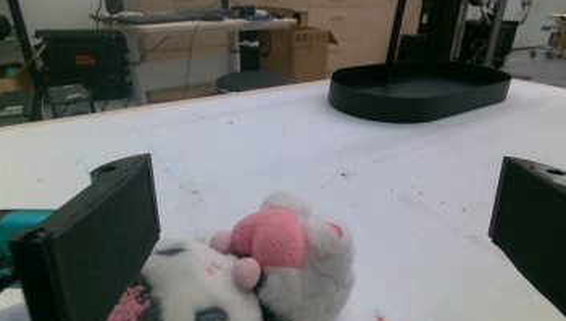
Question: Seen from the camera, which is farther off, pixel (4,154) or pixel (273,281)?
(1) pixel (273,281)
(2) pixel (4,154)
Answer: (2)

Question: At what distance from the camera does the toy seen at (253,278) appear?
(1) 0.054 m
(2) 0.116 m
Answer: (2)

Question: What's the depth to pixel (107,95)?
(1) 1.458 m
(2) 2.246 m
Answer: (2)

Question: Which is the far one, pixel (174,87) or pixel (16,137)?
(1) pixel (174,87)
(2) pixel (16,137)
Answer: (1)

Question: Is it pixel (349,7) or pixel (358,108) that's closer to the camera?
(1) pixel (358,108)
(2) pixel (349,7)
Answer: (1)

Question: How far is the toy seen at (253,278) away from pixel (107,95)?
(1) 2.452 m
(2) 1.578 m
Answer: (1)

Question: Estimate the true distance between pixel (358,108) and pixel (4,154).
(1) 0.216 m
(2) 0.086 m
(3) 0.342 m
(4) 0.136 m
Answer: (3)

